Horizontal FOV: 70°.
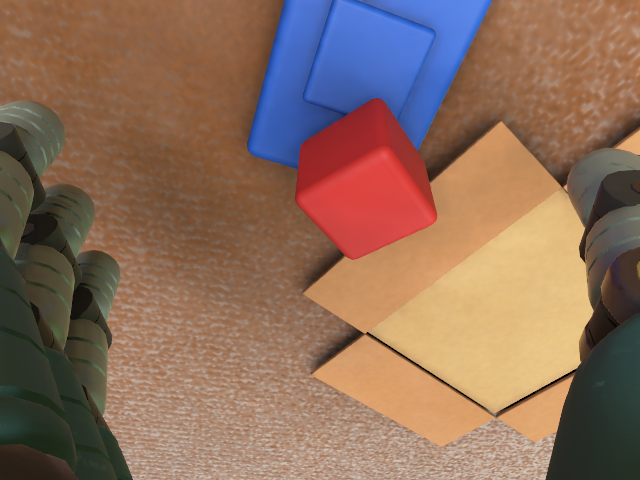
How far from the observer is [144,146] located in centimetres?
25.3

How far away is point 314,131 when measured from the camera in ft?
0.780

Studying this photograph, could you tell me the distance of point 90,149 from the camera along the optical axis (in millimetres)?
254

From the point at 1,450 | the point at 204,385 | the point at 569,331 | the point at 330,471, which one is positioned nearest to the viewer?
the point at 1,450

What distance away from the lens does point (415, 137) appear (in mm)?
241

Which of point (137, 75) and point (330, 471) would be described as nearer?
point (137, 75)

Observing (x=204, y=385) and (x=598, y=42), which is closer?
(x=598, y=42)

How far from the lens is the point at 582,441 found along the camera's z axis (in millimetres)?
92

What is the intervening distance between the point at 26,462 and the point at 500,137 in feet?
0.796

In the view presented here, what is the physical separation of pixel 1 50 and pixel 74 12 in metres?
0.044

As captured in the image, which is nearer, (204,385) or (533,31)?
(533,31)

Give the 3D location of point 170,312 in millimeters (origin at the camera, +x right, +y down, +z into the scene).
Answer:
(-107, 52, 327)

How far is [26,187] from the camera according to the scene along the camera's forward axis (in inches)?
5.55

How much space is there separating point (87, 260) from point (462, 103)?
0.670 feet

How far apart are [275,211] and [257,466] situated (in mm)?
299

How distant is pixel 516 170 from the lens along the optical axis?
0.255 meters

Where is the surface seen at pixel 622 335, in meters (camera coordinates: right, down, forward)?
(0.072, 0.023, 0.109)

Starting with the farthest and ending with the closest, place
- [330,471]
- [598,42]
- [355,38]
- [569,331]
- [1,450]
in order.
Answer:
[330,471]
[569,331]
[598,42]
[355,38]
[1,450]

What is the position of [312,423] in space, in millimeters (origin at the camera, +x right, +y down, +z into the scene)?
(-7, 165, 411)

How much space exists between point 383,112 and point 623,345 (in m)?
0.136

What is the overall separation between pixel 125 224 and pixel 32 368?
223mm

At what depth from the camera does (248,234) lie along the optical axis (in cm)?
28.9

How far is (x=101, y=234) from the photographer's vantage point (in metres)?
0.287
